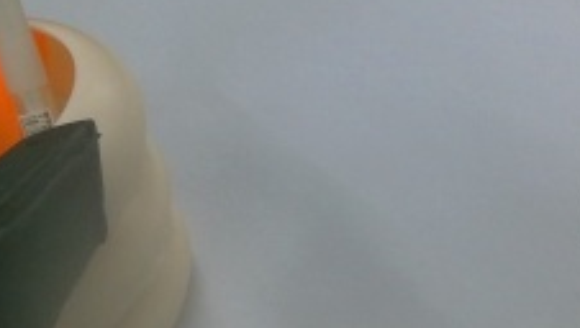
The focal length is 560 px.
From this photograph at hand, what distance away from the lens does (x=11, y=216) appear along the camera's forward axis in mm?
68

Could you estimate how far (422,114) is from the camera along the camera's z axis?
26.2cm

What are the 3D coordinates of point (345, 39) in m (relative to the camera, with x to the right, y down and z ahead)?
(0.031, -0.070, 0.306)

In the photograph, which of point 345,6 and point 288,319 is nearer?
point 288,319

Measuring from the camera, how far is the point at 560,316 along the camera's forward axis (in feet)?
0.634

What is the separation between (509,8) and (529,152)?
0.110 meters

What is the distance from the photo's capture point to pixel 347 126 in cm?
26.1

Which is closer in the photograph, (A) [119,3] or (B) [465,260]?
(B) [465,260]

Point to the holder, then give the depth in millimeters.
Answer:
[139,239], 164 millimeters

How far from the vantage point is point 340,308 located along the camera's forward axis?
204 mm

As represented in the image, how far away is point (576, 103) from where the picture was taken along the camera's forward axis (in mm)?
256

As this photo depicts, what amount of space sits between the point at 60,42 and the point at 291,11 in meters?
0.192

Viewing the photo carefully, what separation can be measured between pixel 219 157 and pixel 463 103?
0.118 metres

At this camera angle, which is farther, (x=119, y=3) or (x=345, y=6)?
(x=119, y=3)

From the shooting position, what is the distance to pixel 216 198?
9.50 inches

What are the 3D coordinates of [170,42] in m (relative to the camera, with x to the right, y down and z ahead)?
(-0.069, -0.071, 0.320)

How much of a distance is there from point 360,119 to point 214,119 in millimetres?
71

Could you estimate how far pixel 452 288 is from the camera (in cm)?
20.4

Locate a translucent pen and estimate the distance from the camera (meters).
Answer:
[3,19], 0.157 meters
